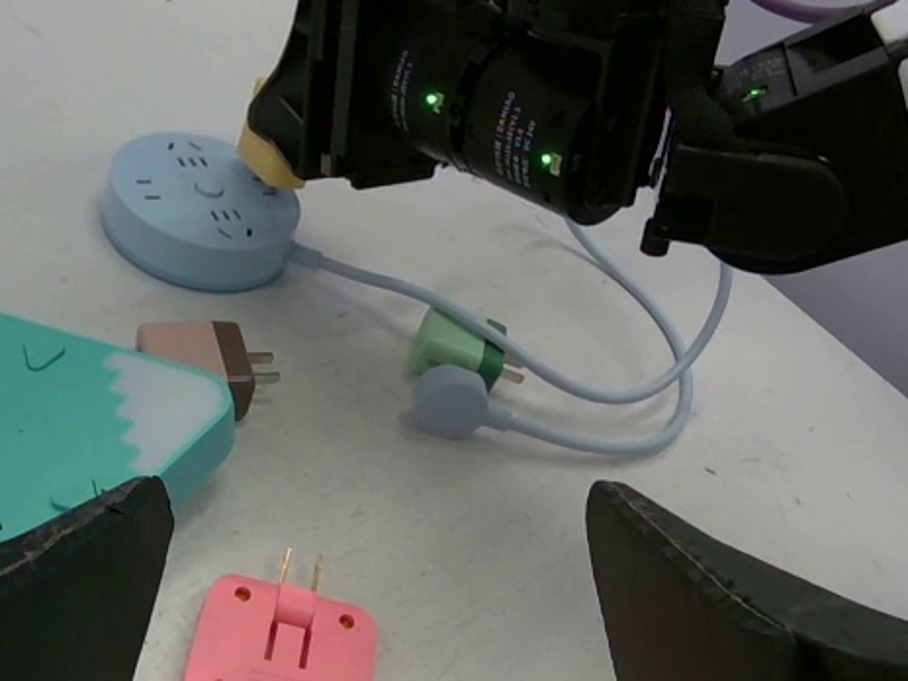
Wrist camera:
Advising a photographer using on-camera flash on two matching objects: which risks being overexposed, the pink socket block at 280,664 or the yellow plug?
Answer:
The pink socket block
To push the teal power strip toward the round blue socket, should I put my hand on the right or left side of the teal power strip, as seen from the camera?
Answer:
Left
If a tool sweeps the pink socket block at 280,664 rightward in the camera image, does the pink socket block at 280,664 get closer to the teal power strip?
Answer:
No
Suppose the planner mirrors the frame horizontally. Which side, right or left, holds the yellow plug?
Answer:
Right
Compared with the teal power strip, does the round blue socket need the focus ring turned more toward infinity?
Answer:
Yes
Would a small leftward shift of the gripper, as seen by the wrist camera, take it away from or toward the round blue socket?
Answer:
Toward
